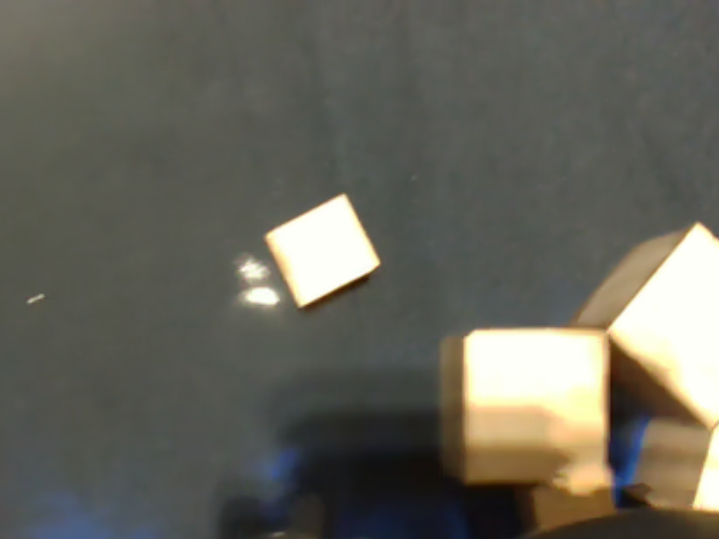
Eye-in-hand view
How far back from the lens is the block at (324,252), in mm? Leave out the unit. 289
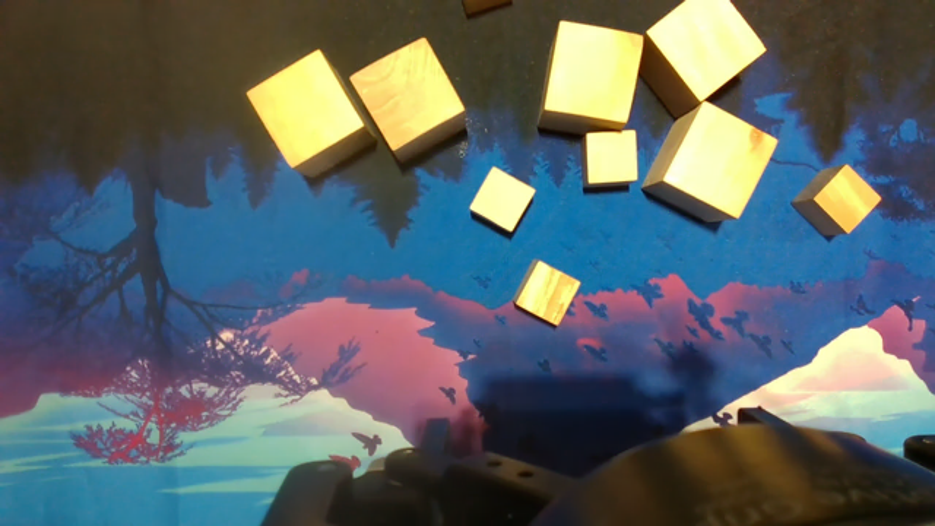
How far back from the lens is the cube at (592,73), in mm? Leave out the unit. 374
